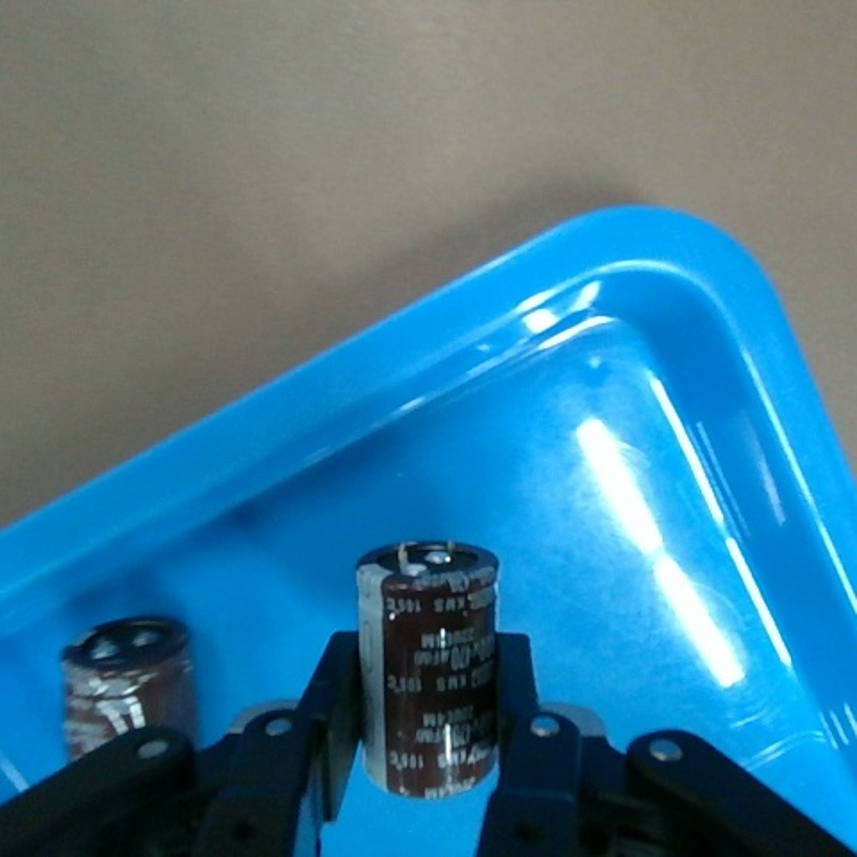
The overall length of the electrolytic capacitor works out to 0.051 metres.
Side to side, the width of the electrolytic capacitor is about 0.028 metres.
